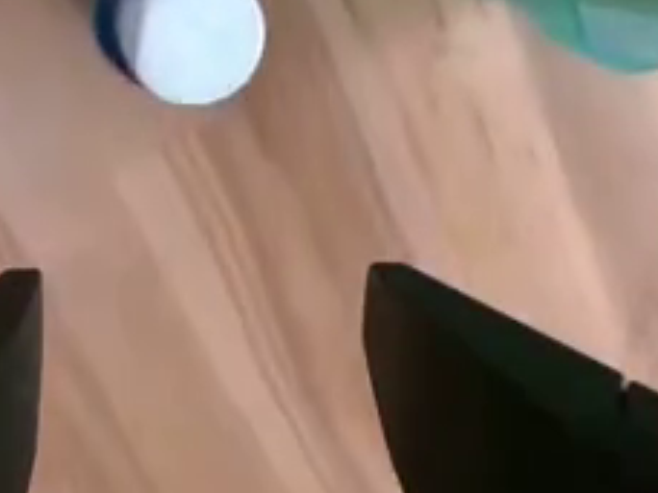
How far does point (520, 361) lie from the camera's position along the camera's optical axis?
0.084 meters

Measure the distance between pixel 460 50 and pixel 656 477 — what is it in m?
0.253

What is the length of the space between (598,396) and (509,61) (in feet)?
0.818

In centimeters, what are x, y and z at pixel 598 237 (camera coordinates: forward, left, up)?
(35.7, -9.2, 0.4)

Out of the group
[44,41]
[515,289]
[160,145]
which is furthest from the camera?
[515,289]

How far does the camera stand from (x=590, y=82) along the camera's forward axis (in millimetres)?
329

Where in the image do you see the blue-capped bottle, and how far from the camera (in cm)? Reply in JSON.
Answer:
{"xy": [171, 21], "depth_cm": 17.0}

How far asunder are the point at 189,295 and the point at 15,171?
72 millimetres

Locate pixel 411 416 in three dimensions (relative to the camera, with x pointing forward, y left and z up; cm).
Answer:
(9.9, -0.7, -1.7)

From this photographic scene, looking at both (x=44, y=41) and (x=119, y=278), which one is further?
(x=119, y=278)

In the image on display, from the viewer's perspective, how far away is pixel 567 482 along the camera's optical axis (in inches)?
2.90

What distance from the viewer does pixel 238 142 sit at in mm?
293

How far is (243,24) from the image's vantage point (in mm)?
175

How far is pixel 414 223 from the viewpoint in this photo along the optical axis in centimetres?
32.8

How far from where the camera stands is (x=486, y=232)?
34.0cm

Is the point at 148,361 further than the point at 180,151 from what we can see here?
Yes

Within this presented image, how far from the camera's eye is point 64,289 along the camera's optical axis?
11.50 inches

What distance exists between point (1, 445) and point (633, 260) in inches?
12.42
